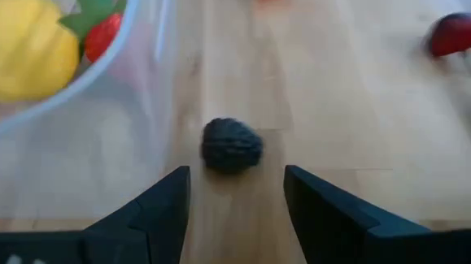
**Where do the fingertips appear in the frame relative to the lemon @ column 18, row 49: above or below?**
Below.

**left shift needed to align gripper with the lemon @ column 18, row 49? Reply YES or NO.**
YES.

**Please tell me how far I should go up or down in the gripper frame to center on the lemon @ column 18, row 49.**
Up by 0.050 m.

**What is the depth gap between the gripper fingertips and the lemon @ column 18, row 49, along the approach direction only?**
0.016 m.

